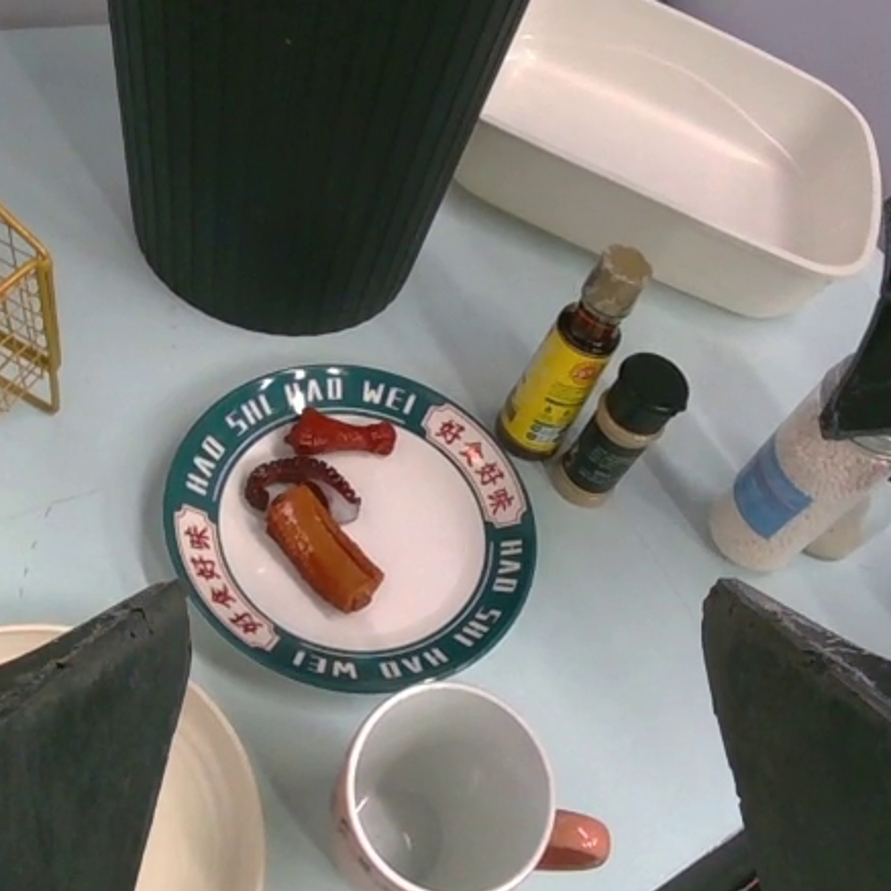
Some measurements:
With the camera's leftward direction counted as positive, is the sideways correction the gripper needs to line up with the yellow-label bottle at (553, 388) negative or positive?
A. positive B. negative
Answer:
B
If one sentence says the black bin at (300, 102) is not left of centre and another says the black bin at (300, 102) is not right of centre, which sentence is wrong, the first or the second?
A. the second B. the first
Answer:
B
